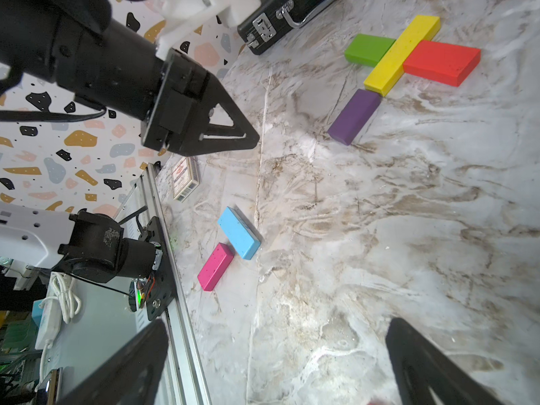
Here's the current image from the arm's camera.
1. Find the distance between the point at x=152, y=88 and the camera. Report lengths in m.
Depth: 0.172 m.
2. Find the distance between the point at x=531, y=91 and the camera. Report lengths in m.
Depth: 0.179 m.
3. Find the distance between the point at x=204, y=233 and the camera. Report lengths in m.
Depth: 0.392 m.
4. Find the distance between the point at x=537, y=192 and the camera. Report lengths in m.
Depth: 0.159 m.
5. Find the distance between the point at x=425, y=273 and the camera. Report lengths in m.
Depth: 0.186 m.
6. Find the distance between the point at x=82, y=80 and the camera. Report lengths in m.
Depth: 0.156 m.
